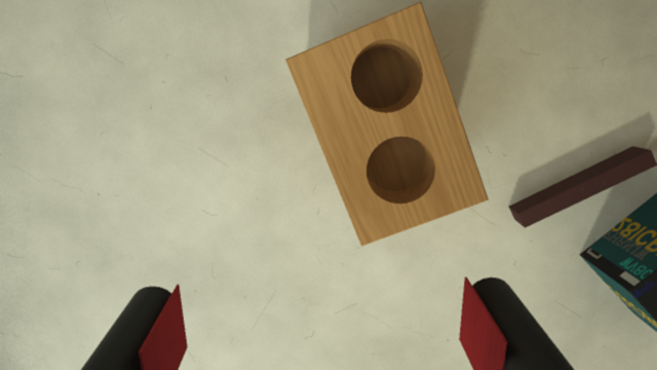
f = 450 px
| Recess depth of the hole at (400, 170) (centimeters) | 2.0 |
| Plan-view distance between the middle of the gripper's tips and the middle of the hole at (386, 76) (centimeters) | 7.0 |
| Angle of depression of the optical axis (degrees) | 77 |
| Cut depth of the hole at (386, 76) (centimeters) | 3.2 |
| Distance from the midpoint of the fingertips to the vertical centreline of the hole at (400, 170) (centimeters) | 4.3 |
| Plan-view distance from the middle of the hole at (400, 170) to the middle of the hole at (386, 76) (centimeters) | 3.3 |
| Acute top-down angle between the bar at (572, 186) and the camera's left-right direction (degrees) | 29 |
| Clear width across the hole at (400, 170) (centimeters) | 2.5 |
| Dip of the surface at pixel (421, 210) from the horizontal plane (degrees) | 0 |
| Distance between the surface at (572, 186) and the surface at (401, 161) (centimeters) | 10.3 |
